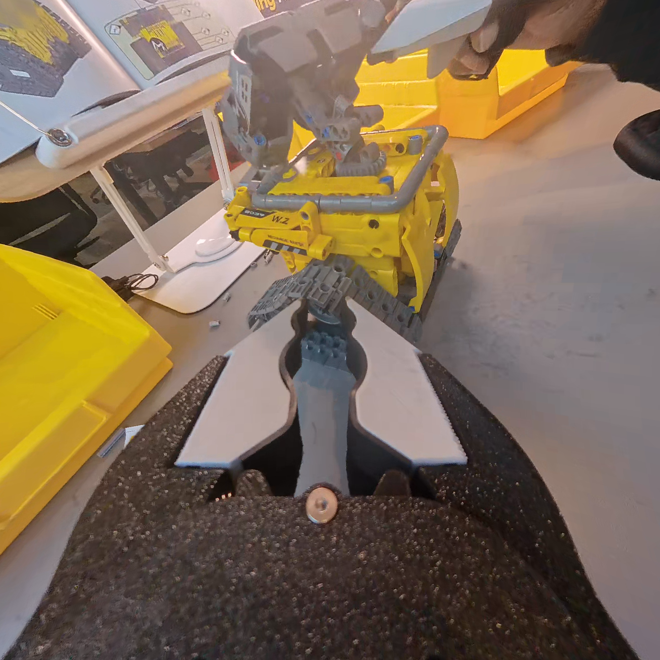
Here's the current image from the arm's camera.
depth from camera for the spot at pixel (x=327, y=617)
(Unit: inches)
Around 1.6 inches
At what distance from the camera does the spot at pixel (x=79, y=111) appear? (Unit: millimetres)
Around 200 millimetres
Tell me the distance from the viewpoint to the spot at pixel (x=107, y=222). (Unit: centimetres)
Around 271.2 centimetres
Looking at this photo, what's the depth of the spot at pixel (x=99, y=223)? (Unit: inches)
Around 107.1 inches
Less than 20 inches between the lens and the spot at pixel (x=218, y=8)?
Yep
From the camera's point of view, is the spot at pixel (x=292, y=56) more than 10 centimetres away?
Yep
